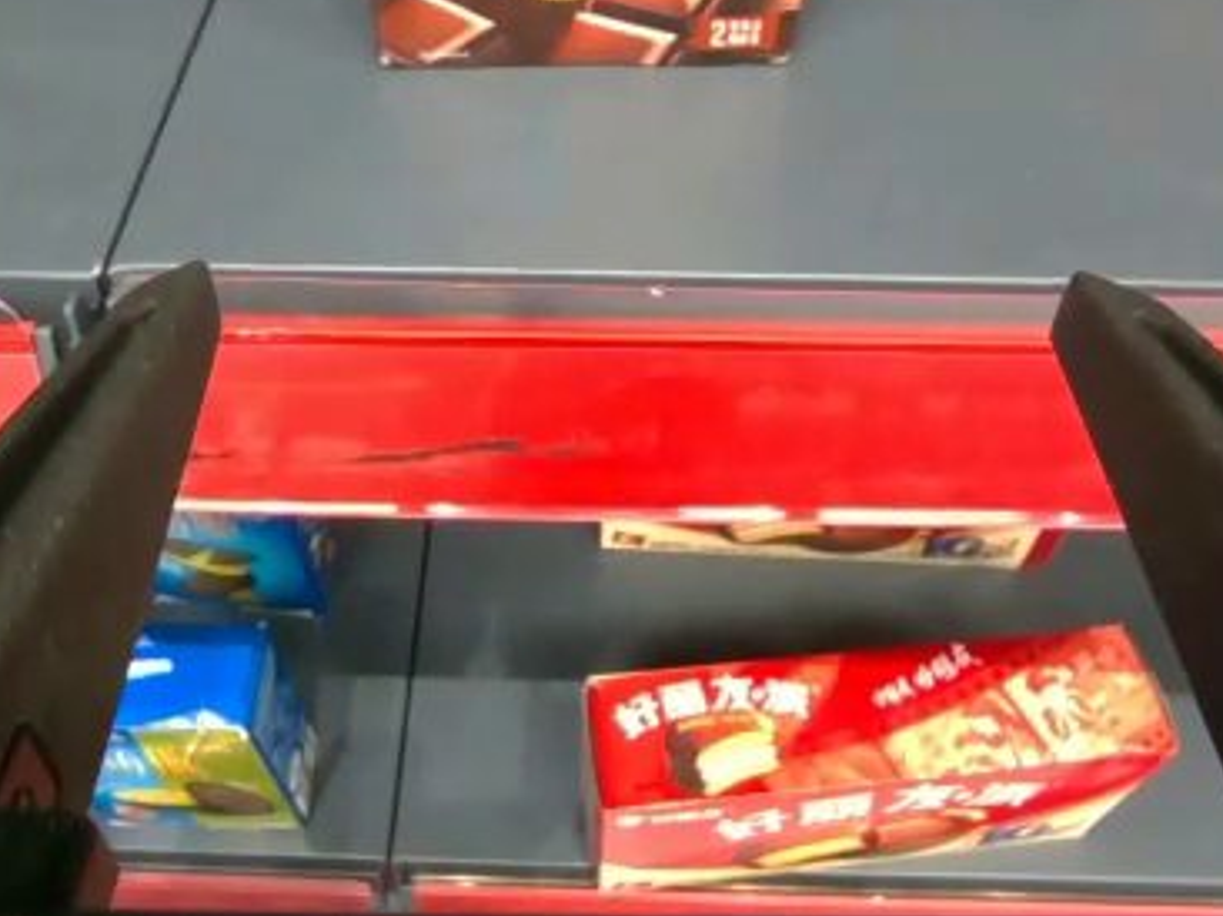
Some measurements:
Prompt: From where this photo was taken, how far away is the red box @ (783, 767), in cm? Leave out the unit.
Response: 46

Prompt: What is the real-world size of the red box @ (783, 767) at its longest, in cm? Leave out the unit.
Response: 25

